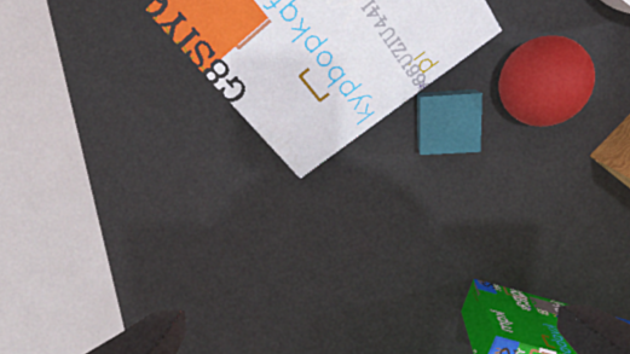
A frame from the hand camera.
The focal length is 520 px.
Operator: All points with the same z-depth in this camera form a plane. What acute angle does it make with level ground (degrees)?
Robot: 16
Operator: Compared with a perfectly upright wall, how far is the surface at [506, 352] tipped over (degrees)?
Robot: 90
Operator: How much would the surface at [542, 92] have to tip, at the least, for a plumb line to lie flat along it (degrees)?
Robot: 70
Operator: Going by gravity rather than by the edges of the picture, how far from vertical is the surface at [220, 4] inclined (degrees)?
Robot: 74
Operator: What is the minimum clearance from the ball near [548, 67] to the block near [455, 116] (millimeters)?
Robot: 8
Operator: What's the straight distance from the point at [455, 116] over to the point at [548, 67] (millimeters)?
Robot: 44
